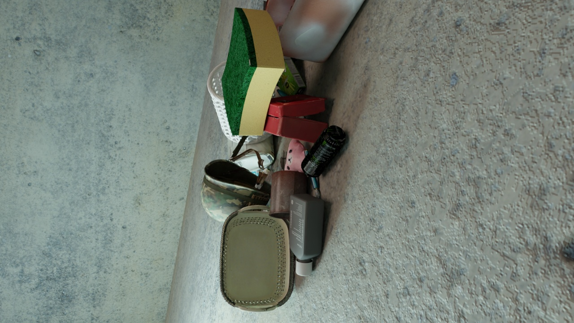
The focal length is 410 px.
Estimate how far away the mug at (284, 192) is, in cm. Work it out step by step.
Edge pixels: (288, 170), (288, 219)
Physical span: about 12.1 cm
Span in pixels = 219 - 170 = 49 px
Depth = focal length * physical span / span in pixels = 410 * 12.1 / 49 = 101.2 cm
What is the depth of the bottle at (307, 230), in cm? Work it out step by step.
Edge pixels: (307, 194), (304, 276)
Physical span: about 18.2 cm
Span in pixels = sqrt((307 - 304)^2 + (276 - 194)^2) = 82 px
Depth = focal length * physical span / span in pixels = 410 * 18.2 / 82 = 91.0 cm
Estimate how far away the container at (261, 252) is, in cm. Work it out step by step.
Edge pixels: (256, 205), (256, 311)
Physical span: about 27.0 cm
Span in pixels = 311 - 205 = 106 px
Depth = focal length * physical span / span in pixels = 410 * 27.0 / 106 = 104.4 cm
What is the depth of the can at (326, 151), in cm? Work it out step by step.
Edge pixels: (341, 128), (306, 175)
Physical span: about 12.8 cm
Span in pixels = sqrt((341 - 306)^2 + (175 - 128)^2) = 59 px
Depth = focal length * physical span / span in pixels = 410 * 12.8 / 59 = 88.9 cm
